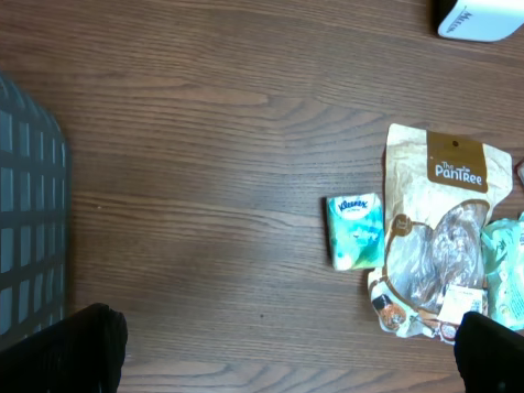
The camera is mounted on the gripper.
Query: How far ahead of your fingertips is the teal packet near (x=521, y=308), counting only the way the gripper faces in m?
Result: 0.224 metres
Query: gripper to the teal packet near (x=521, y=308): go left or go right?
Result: Right
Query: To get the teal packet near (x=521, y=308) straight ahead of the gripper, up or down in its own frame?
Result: Down
